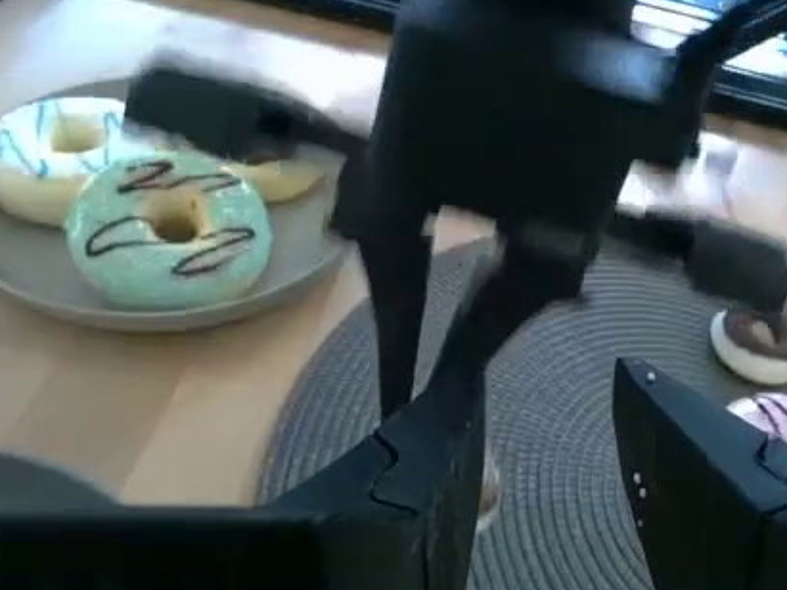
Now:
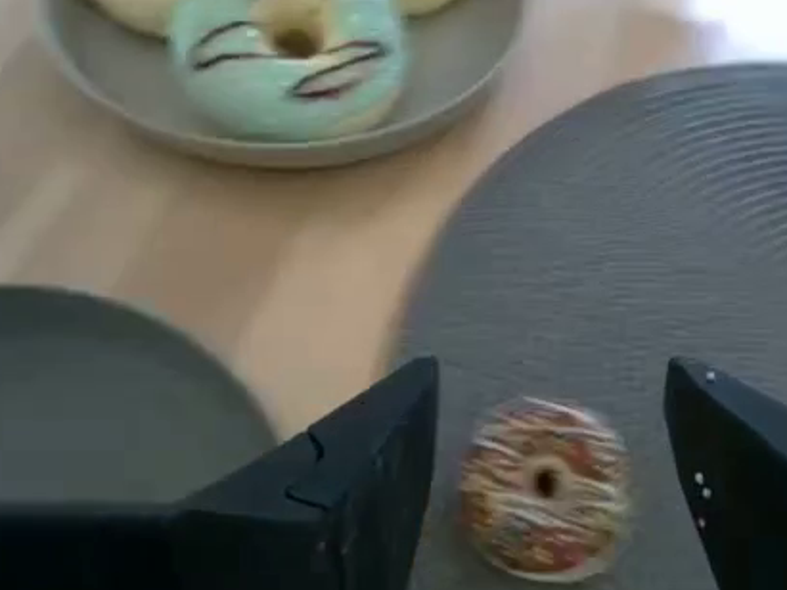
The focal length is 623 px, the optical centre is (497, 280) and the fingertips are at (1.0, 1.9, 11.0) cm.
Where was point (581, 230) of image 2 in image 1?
[420, 367]
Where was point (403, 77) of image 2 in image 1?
[266, 255]
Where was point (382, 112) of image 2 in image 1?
[249, 283]
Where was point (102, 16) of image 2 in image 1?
out of view
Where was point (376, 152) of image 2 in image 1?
[245, 314]
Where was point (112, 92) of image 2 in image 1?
[2, 273]
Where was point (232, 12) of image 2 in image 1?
[124, 209]
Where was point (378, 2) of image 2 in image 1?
[247, 197]
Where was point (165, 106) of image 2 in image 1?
[56, 284]
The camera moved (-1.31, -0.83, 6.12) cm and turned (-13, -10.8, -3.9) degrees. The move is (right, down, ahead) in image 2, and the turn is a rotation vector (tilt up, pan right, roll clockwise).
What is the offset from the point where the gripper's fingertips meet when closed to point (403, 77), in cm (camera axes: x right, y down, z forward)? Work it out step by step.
In image 1: (266, 255)
Lens distortion: small
Without the rotation = (266, 255) rotated by (13, 10.8, 3.9) degrees = (394, 102)
Shift in y = 102 - 77 = 25 px
Pixels from centre = 102 - 280 = -178 px
Depth = (focal length * move down - pixels from centre * move ahead) / shift = (623 * (-0.83) - (-178) * 6.12) / 25 = (-517.09 - (-1089.36)) / 25 = 572.27 / 25 = 22.9 cm
Right of the camera = (x - centre x) * depth / focal length = (403 - 497) * 22.9 / 623 = -3.5 cm
Down from the camera = (y - centre y) * depth / focal length = (77 - 280) * 22.9 / 623 = -7.5 cm
From the fingertips = (right, down, depth) - fingertips = (-3.5, -7.5, 22.9) - (1.0, 1.9, 11.0) = (-4.5, -9.4, 11.9) cm
Would the fingertips close on that exact spot? no
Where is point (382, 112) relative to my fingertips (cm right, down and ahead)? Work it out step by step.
In image 1: (249, 283)
Lens distortion: small, but the parallax is too slight for a reliable depth
Depth by eye ≈ 22.6 cm
Right of the camera = (x - centre x) * depth / focal length = (382 - 497) * 22.6 / 623 = -4.2 cm
Down from the camera = (y - centre y) * depth / focal length = (112 - 280) * 22.6 / 623 = -6.1 cm
From the fingertips = (right, down, depth) - fingertips = (-4.2, -6.1, 22.6) - (1.0, 1.9, 11.0) = (-5.2, -8.0, 11.6) cm
Would the fingertips close on that exact spot? no
